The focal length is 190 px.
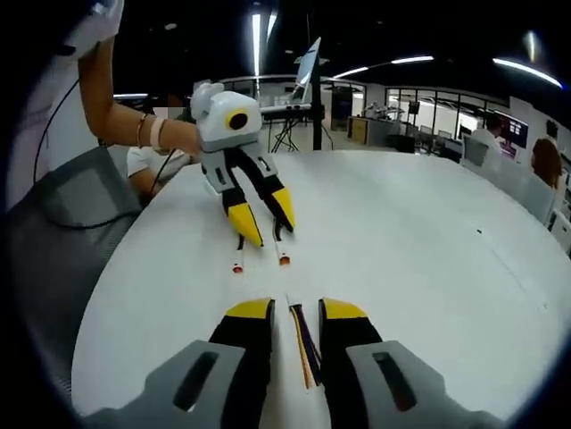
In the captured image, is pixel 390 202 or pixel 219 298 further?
pixel 390 202

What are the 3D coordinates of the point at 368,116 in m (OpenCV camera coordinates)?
(2.223, -2.937, 4.641)

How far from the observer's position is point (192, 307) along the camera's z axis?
0.134 m

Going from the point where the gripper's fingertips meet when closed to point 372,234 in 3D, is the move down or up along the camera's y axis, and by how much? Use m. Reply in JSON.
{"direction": "up", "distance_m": 0.033}

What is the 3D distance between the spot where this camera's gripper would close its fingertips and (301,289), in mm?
30

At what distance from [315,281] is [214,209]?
19.8cm

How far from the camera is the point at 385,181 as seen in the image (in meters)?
0.366

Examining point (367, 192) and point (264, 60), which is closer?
point (367, 192)

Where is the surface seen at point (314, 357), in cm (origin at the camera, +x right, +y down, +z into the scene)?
(1.5, 9.7, 10.1)

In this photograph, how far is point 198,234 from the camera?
22.4 cm

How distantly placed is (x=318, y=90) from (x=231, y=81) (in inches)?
237.61

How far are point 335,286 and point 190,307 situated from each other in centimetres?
13.2

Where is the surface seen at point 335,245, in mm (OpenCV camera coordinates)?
(47, 32, 204)

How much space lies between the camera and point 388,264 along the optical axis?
0.573 ft

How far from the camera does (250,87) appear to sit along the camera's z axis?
4923 mm

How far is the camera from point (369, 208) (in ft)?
0.892

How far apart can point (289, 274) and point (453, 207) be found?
34.8cm

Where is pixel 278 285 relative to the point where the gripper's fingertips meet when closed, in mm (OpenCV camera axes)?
(-24, 7, 32)

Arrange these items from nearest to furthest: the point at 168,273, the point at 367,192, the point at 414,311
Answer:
1. the point at 414,311
2. the point at 168,273
3. the point at 367,192

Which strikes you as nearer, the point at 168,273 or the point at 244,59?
the point at 168,273

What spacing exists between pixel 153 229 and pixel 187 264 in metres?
0.119

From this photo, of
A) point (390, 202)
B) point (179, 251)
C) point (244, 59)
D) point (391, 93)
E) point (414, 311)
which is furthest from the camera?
point (391, 93)

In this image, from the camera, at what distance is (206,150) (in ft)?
0.657

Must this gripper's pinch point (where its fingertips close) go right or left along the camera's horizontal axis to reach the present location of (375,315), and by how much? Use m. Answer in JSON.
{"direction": "right", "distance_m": 0.057}

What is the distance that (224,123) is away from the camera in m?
0.180

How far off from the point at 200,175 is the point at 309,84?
40.8 cm

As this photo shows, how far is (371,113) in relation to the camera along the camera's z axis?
14.995 ft
